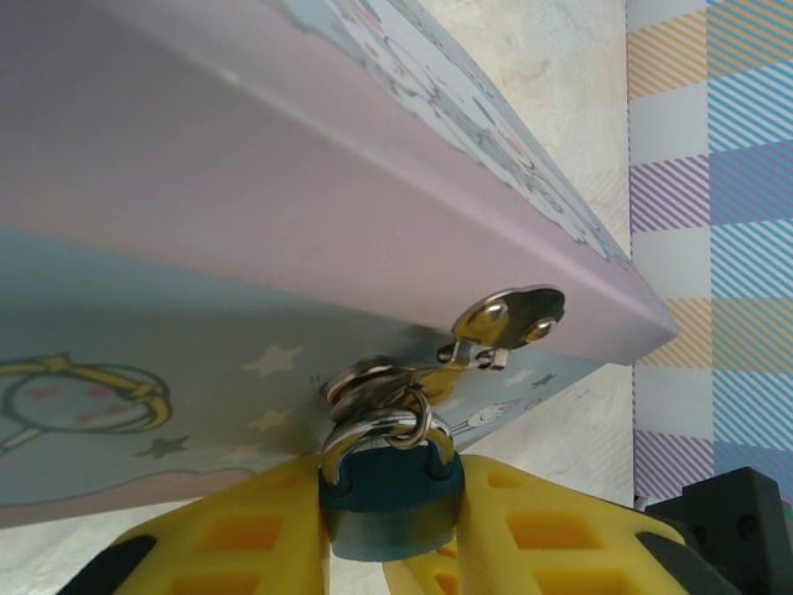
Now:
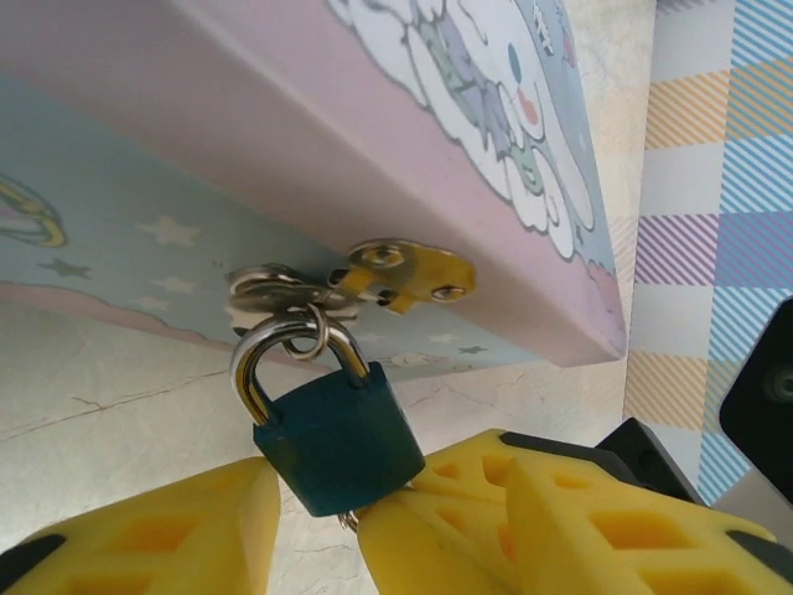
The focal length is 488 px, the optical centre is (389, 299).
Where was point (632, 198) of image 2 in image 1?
[619, 149]
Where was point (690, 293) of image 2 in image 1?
[688, 235]
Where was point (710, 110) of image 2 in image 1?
[690, 52]
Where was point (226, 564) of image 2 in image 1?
on the gripper
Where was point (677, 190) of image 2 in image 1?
[664, 135]
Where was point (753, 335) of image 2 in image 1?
[755, 270]
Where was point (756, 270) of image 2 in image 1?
[750, 205]
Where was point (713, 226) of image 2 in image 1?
[703, 166]
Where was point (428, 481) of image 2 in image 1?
moved
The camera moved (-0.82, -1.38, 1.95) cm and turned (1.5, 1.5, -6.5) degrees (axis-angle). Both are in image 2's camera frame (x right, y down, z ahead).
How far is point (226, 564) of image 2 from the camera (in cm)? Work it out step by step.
Same point in image 1: it moves with the camera, so can't triangulate
Estimated depth ≈ 6.6 cm
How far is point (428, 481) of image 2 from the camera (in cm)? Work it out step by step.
Same point in image 1: it moved, so can't triangulate
Estimated depth ≈ 10.1 cm
